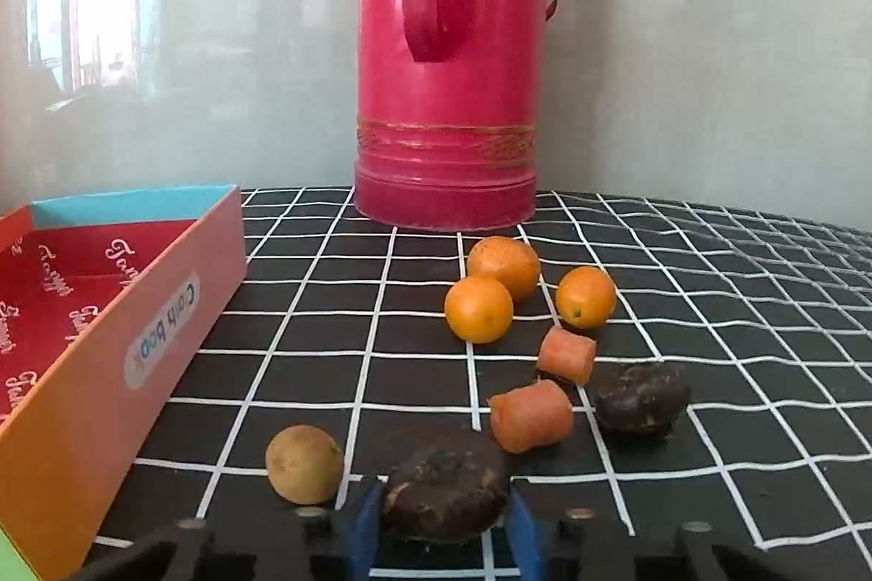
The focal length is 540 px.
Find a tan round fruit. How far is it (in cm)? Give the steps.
Position in the image: (304, 464)
Endpoints: (265, 465), (343, 465)
Size in the image = 343 - 265 = 78 px
Actual size ≈ 2.4 cm
Distance = focal length · actual size / size in the image = 540 · 2.4 / 78 = 16.6 cm
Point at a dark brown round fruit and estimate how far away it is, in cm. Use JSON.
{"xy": [445, 491], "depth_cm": 13.5}
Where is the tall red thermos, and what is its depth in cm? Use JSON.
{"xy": [454, 46], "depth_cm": 31.1}
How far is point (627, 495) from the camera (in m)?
0.173
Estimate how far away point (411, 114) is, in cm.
34.5
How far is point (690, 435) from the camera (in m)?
0.201
